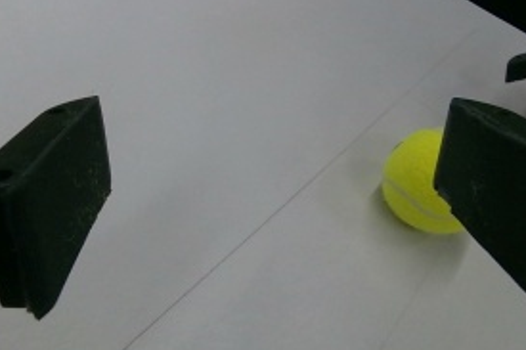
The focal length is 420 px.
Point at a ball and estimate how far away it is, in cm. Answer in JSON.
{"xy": [414, 188], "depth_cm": 24.0}
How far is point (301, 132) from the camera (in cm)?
30.6
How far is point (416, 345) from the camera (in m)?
0.225
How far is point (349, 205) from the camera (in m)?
0.275
